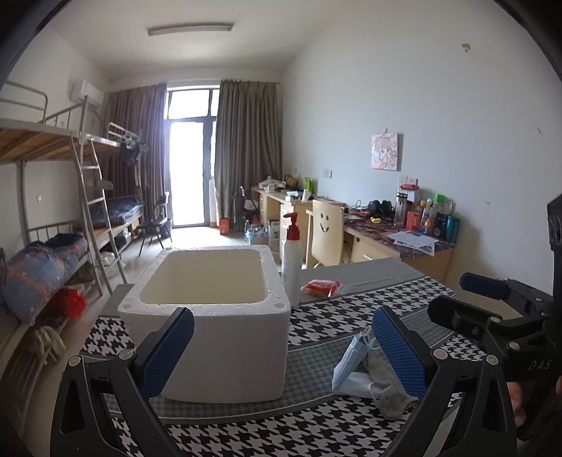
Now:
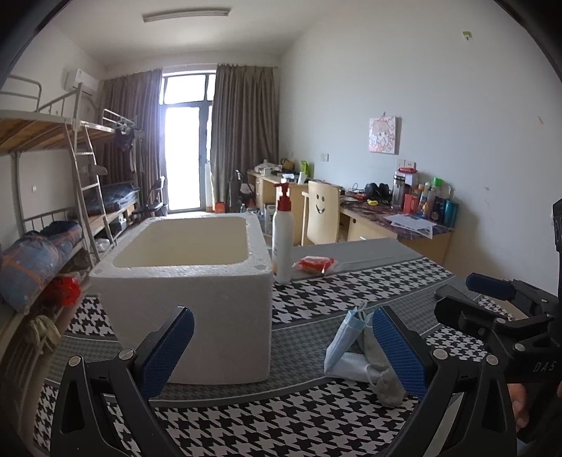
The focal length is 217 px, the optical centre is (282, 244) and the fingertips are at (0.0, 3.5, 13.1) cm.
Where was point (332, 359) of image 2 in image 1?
[339, 379]
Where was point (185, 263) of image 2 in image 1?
[211, 301]
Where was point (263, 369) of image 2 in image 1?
[278, 388]
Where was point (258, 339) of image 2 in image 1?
[274, 363]
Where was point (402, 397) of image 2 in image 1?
[402, 410]
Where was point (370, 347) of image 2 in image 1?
[373, 367]
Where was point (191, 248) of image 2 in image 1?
[207, 278]
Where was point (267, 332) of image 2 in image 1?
[283, 356]
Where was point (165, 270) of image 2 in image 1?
[195, 308]
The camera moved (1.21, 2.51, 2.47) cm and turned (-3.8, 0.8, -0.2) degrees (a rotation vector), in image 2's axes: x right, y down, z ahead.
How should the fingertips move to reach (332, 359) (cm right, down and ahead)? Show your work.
Match in image 1: (339, 379)
Lens distortion: too large to triangulate
Estimated depth ≈ 23.4 cm
Right of the camera ≈ 6.2 cm
Down from the camera ≈ 14.0 cm
Offset = (right, down, depth) − fingertips = (6.2, 14.0, 23.4) − (0.0, 3.5, 13.1) = (6.2, 10.5, 10.3) cm
Would closing now pinch that exact spot? no
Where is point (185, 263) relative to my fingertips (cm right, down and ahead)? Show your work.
Match in image 1: (211, 301)
Lens distortion: too large to triangulate
Estimated depth ≈ 30.2 cm
Right of the camera ≈ -14.5 cm
Down from the camera ≈ 2.8 cm
Offset = (right, down, depth) − fingertips = (-14.5, 2.8, 30.2) − (0.0, 3.5, 13.1) = (-14.5, -0.7, 17.1) cm
Would closing now pinch that exact spot? no
